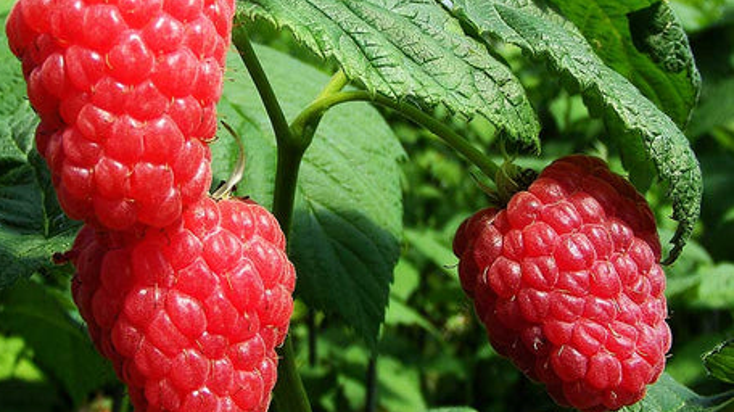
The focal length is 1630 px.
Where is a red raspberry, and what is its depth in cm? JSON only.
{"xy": [126, 70], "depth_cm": 16.6}
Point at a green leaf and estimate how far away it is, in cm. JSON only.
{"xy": [379, 32], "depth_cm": 18.0}
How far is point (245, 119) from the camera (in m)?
0.27
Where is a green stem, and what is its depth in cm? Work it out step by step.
Pixel: (409, 115)
Opposite edges: (316, 98), (498, 163)
Size in pixels = sqrt((498 - 316)^2 + (163 - 98)^2) = 193 px
Real size ≈ 2.4 cm
Depth = focal length * real size / size in pixels = 1630 * 2.4 / 193 = 20.3 cm
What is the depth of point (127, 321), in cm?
17.6
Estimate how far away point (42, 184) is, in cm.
22.3
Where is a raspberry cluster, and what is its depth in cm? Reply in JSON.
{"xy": [152, 181], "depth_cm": 16.4}
